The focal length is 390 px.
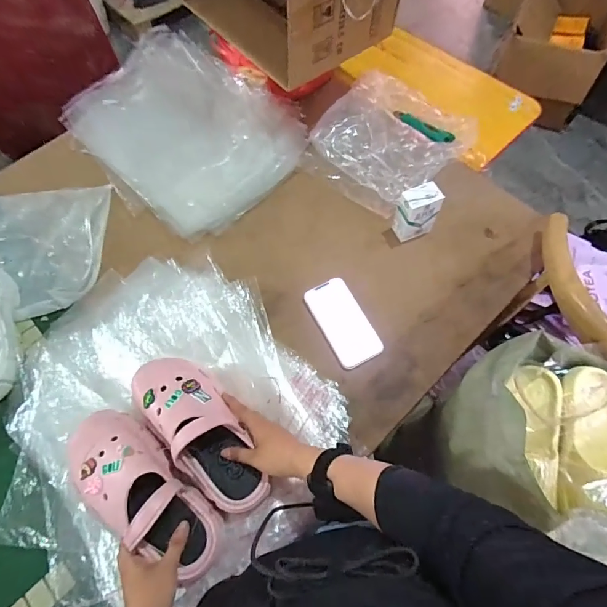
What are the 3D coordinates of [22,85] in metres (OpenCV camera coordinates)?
(-0.747, -0.578, 1.042)

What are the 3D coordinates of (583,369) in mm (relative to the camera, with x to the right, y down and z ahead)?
(421, 98, 588)

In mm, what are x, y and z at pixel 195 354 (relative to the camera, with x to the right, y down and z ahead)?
(-175, 83, 637)

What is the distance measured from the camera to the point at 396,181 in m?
0.799

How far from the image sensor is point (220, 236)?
2.481 ft

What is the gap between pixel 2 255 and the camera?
717mm

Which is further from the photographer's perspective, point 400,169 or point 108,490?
point 400,169

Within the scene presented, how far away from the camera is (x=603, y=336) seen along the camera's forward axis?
1.984ft

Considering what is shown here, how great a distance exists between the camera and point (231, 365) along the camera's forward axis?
2.075ft

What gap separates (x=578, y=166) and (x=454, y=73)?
0.915 m

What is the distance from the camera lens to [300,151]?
812 millimetres

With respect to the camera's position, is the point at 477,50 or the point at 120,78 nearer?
the point at 120,78

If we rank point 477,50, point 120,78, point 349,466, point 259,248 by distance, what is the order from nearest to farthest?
point 349,466 → point 259,248 → point 120,78 → point 477,50

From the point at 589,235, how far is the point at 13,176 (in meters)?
1.261

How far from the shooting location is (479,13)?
1.914 m

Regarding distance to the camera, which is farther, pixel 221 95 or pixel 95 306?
pixel 221 95

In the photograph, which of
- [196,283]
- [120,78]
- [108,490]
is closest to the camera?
[108,490]

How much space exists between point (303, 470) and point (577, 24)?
6.244ft

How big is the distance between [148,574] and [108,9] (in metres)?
2.249

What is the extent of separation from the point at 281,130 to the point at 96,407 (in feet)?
2.035

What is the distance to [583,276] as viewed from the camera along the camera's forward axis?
790mm

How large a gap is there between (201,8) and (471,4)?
1718 mm

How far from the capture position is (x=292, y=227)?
2.596ft
